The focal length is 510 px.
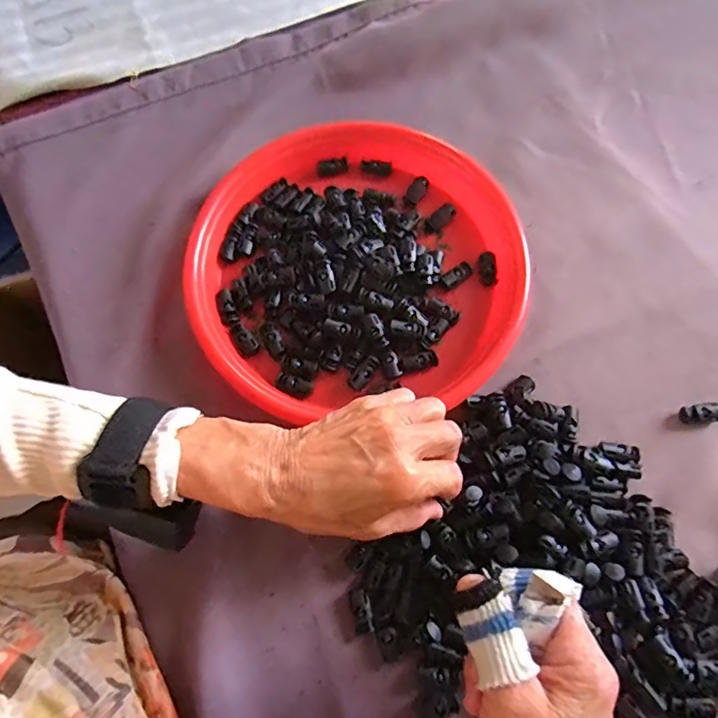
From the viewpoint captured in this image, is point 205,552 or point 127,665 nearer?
point 127,665

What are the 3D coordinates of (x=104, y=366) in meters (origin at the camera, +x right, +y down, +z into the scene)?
(-0.197, 0.006, 0.391)

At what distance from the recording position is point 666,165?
1.446 feet

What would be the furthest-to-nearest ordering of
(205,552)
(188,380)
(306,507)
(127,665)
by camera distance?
(188,380) > (205,552) > (127,665) > (306,507)

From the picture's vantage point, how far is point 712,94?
1.532ft

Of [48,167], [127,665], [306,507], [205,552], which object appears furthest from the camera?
[48,167]

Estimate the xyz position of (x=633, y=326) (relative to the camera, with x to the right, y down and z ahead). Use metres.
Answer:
(0.213, -0.025, 0.392)

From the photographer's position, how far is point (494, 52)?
46.6 cm

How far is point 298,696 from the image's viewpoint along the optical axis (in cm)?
31.9

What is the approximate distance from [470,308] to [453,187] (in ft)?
0.35

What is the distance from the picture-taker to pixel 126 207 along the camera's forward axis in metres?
0.42

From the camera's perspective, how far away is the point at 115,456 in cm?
25.4

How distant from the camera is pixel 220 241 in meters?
0.41

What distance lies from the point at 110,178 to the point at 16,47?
216 mm

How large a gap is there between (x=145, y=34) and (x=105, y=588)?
507mm

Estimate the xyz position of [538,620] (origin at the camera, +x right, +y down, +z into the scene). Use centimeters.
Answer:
(8.4, 12.1, 23.5)

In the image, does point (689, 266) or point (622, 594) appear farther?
point (689, 266)

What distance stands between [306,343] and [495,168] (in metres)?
0.23

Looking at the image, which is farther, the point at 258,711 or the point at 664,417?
the point at 664,417

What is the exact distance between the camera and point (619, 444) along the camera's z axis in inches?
14.22

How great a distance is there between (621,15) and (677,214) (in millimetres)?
212

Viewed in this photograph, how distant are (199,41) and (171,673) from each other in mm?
546

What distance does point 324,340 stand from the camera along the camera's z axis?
37.5 cm
